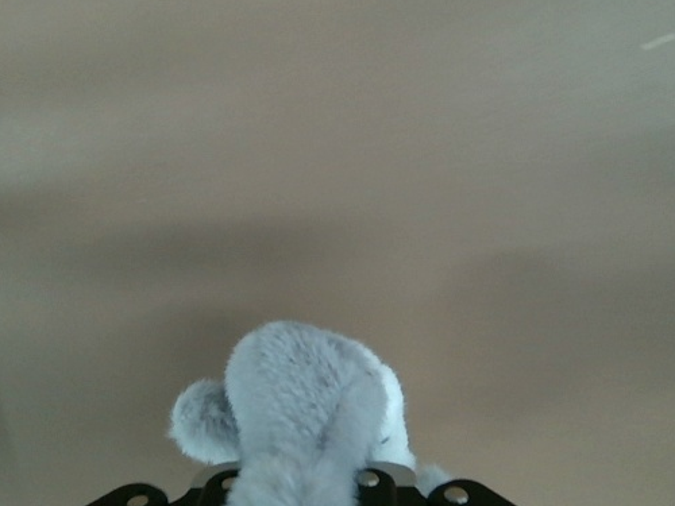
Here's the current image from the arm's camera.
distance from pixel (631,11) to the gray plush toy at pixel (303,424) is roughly 27.1 cm
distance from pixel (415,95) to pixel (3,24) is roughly 25.5 cm
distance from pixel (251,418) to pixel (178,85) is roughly 23.7 cm
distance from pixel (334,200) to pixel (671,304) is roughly 20.2 cm
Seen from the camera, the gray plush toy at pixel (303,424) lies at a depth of 12.9 cm.
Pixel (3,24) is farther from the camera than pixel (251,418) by 18.5 cm.
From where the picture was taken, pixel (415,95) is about 29.1 cm away.
